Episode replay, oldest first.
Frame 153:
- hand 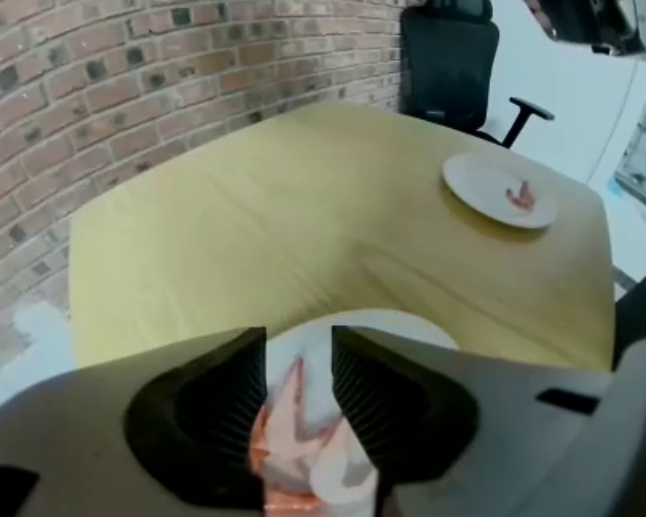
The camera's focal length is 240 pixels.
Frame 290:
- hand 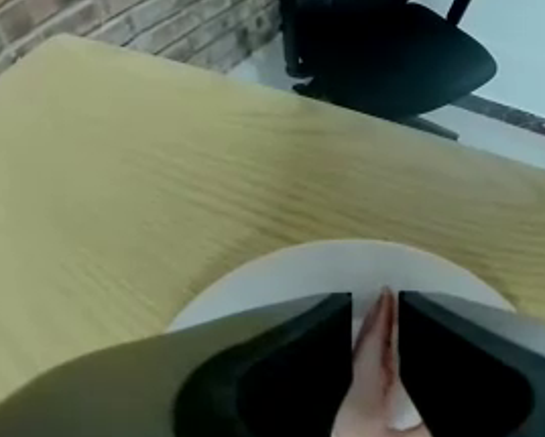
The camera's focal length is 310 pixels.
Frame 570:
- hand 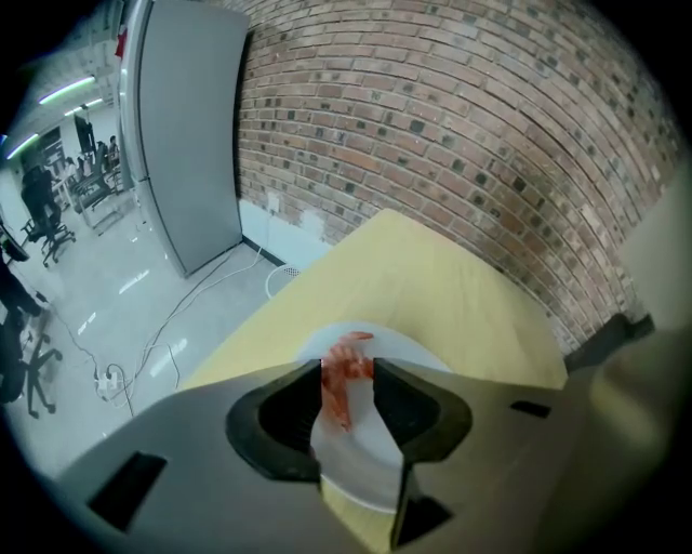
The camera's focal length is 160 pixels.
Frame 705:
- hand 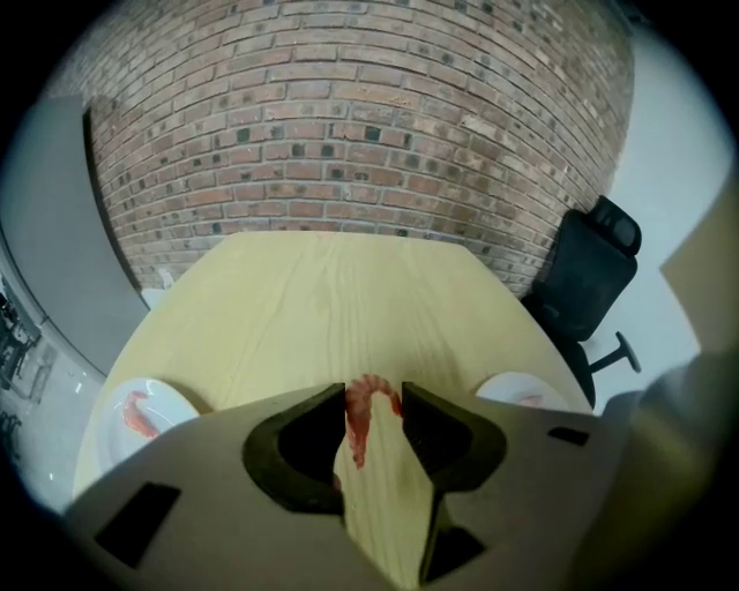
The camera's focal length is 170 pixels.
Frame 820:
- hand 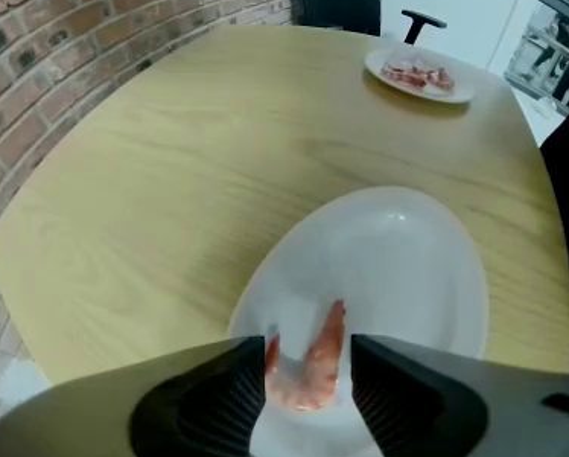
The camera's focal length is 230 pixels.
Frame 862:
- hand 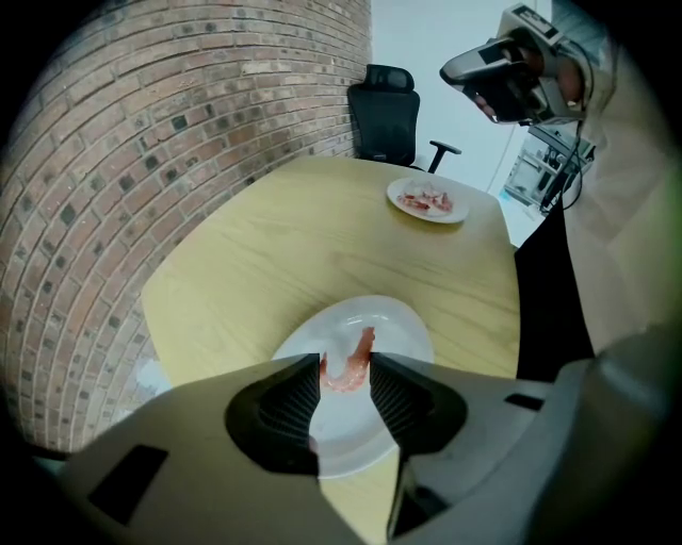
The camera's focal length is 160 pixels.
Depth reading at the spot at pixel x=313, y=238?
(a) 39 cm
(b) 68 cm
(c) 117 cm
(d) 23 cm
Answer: d
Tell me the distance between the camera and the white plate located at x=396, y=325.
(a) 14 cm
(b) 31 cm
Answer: a
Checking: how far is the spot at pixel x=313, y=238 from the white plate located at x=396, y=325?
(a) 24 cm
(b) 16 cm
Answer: b
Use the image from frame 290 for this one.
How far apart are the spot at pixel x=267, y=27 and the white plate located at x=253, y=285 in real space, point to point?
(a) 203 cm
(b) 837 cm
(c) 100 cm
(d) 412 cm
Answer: c
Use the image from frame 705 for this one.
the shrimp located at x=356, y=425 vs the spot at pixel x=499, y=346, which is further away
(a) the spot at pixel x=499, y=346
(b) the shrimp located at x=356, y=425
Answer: a
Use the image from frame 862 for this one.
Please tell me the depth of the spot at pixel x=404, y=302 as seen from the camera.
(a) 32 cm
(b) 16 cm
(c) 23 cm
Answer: b
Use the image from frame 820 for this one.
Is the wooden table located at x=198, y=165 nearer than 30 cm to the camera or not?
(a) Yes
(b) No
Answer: a
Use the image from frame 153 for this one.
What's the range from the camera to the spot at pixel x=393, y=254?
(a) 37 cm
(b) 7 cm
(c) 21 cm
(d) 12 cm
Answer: c
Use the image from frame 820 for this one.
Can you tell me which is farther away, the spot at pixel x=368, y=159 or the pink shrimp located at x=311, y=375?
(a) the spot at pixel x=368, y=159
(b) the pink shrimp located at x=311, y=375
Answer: a
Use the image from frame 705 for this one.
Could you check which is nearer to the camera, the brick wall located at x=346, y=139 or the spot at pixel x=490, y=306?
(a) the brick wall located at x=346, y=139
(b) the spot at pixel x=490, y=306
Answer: b
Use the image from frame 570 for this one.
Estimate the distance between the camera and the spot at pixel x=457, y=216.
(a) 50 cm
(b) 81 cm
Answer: a
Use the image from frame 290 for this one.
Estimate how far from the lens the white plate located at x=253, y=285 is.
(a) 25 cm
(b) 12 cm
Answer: b
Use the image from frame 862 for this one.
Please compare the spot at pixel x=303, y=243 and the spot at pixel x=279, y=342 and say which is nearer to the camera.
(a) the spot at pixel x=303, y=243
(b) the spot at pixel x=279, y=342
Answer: b
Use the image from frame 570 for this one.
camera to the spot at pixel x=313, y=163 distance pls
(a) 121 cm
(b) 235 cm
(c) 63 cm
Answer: c
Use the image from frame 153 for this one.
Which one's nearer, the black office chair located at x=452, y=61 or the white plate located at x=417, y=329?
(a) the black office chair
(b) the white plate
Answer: b
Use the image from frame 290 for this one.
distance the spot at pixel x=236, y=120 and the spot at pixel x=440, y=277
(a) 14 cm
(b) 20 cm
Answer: a
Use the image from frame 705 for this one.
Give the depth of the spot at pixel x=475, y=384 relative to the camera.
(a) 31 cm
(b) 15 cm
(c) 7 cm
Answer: b
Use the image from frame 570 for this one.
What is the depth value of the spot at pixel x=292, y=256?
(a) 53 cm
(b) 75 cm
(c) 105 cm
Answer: c
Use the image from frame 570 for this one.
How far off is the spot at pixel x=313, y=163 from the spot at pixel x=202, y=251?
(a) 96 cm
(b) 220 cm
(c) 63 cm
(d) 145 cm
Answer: a
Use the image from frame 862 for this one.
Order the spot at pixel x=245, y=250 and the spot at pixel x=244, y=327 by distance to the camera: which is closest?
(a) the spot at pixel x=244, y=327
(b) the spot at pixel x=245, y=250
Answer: a
